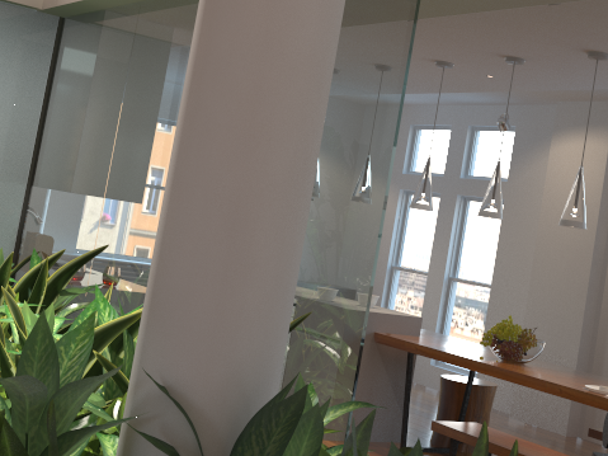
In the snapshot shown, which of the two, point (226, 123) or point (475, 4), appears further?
point (475, 4)

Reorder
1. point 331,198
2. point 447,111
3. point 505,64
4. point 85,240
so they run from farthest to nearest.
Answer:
point 447,111
point 505,64
point 85,240
point 331,198

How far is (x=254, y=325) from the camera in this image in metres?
2.46

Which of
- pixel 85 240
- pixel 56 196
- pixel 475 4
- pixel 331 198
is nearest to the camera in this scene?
pixel 331 198

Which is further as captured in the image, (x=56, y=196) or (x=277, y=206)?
(x=56, y=196)

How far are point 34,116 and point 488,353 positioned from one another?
3062 millimetres

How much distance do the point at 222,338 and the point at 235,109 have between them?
0.49 metres

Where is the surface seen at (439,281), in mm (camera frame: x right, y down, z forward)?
(1296, 511, 10746)

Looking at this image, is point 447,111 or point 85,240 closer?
point 85,240

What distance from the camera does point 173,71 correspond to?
5.12 meters

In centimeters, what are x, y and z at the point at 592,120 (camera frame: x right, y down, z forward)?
(237, -88, 906)

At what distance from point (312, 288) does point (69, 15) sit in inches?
131

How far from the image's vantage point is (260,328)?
2468 mm

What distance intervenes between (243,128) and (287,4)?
288mm

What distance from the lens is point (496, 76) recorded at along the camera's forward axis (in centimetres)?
758

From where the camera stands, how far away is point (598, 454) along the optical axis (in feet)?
10.3

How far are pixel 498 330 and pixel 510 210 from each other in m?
3.52

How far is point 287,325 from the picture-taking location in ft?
8.38

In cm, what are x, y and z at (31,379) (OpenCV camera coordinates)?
(-53, 29, 232)

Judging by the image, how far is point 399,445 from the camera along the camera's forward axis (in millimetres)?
7446

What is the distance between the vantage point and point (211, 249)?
2435 mm

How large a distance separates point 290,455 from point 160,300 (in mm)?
551

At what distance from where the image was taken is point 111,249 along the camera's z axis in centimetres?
542
